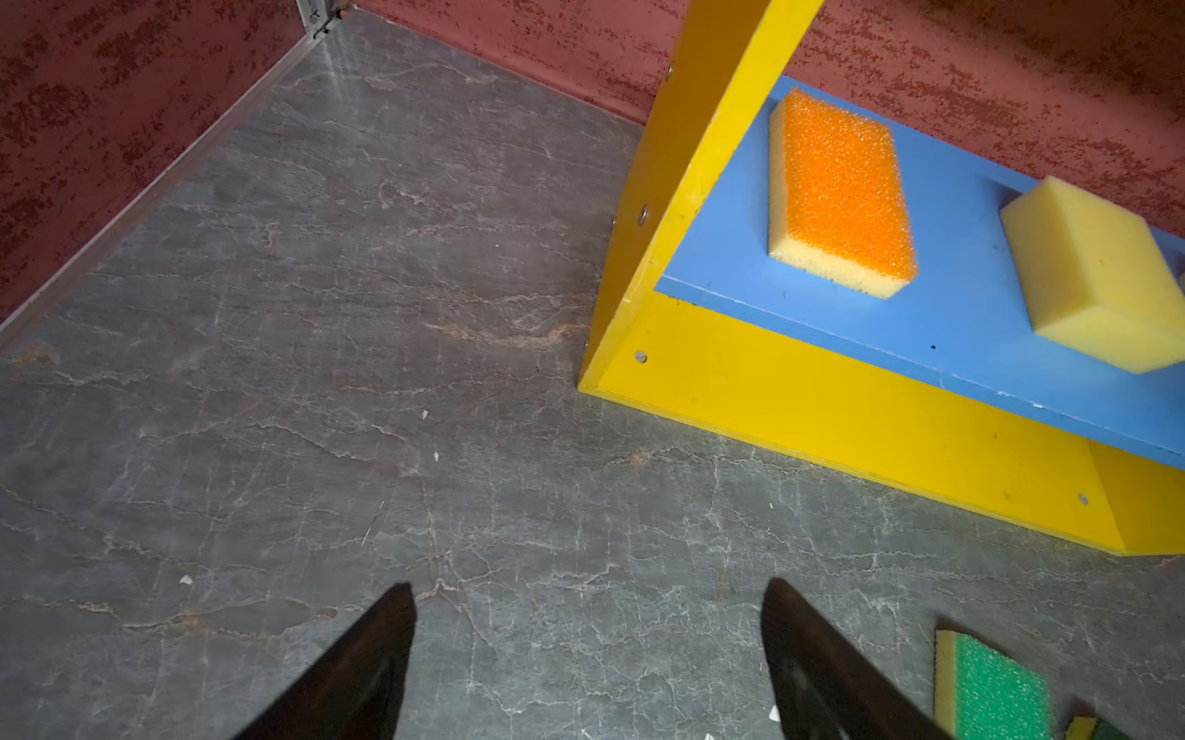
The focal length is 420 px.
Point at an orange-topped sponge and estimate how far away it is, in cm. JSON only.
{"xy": [840, 185], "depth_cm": 22.1}
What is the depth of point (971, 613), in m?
0.322
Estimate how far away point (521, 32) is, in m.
0.452
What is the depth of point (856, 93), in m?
0.415
